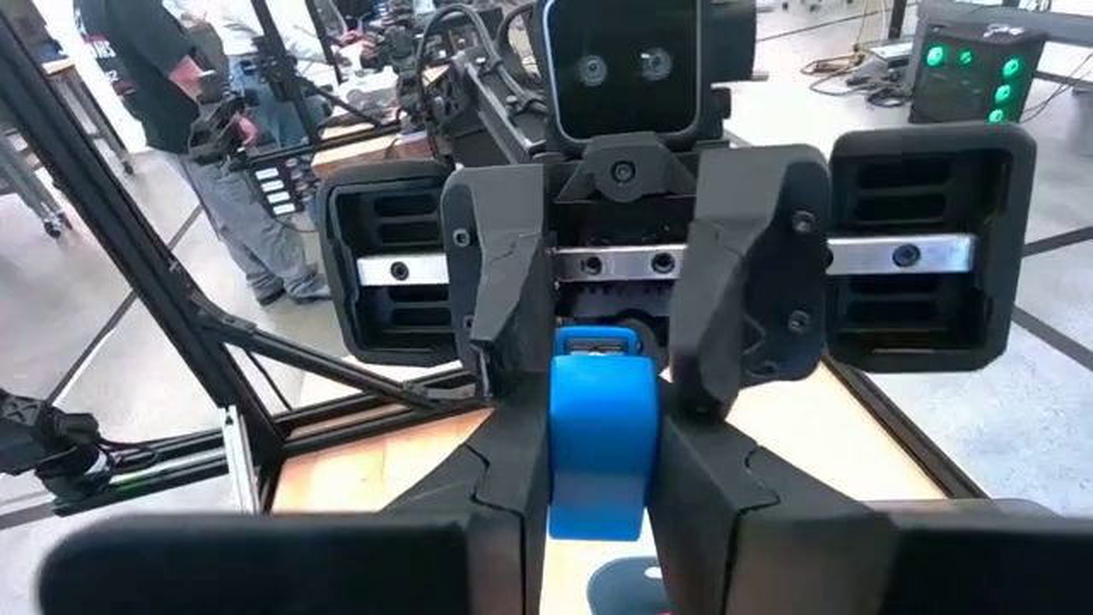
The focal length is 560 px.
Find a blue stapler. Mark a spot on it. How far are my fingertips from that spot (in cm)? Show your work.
Where the fingertips would meet: at (597, 400), depth ≈ 10.9 cm
Blue stapler: at (602, 433), depth ≈ 8.7 cm
Ahead = object depth - fingertip depth = 8.7 - 10.9 = -2.2 cm
Right of the fingertips ≈ -0.1 cm
Down from the fingertips ≈ 0.2 cm
Straight-line distance = √(ahead² + right² + down²) = √((-2.2)² + (-0.1)² + 0.2²) = 2.2 cm
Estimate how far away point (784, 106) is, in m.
3.876
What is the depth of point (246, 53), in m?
1.936
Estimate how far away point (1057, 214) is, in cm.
232.2
